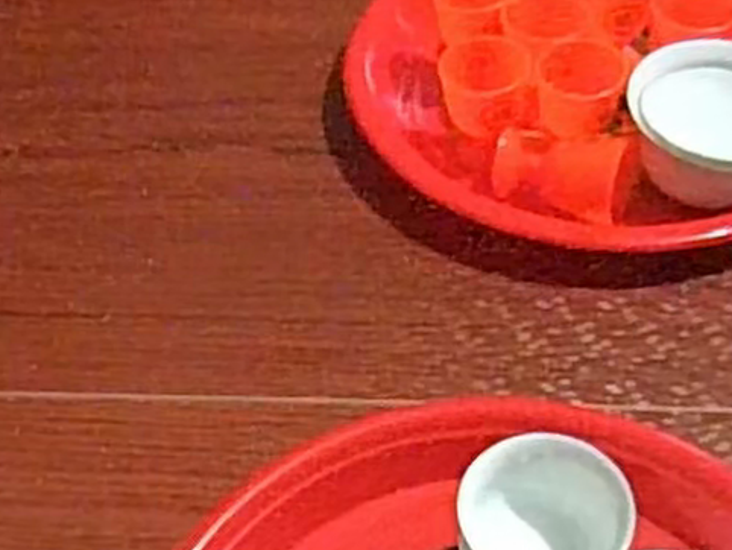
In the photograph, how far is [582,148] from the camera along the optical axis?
1.725 feet

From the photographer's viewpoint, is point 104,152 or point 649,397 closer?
point 649,397

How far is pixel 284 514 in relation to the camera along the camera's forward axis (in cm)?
42.6

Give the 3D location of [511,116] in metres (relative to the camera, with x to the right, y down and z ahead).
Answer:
(0.069, -0.075, 0.546)

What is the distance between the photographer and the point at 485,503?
1.272 feet

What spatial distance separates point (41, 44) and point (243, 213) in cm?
17.5

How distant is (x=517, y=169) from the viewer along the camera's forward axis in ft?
1.772

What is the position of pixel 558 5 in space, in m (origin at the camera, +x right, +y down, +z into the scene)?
(0.095, -0.134, 0.574)

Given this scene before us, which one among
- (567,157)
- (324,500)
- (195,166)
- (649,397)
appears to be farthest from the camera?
(195,166)

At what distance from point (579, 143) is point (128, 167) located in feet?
0.767

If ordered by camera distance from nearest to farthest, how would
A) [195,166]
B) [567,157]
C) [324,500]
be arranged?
[324,500]
[567,157]
[195,166]

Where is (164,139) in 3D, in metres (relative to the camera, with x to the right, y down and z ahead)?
(-0.108, -0.073, 0.614)

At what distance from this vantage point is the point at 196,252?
1.849 feet

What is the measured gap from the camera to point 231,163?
601 mm

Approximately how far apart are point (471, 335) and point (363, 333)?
4.9cm

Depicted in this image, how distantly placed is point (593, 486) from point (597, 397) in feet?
0.354

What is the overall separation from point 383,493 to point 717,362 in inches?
6.16

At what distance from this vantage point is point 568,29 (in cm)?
56.8

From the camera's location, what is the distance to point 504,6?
58.1 centimetres

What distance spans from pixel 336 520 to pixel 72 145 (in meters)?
0.279

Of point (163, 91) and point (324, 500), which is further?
point (163, 91)

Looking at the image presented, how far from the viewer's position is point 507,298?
0.519 m

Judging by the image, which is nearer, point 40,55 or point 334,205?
point 334,205
